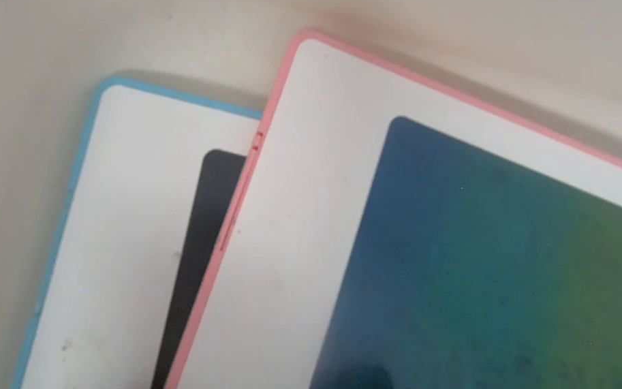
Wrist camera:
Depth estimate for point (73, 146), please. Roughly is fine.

About 0.10 m.

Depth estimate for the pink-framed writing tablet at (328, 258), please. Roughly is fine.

About 0.10 m.

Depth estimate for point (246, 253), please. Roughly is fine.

About 0.10 m.

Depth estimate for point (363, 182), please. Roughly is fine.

About 0.11 m.

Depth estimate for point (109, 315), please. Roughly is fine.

About 0.10 m.

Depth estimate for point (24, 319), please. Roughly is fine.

About 0.10 m.

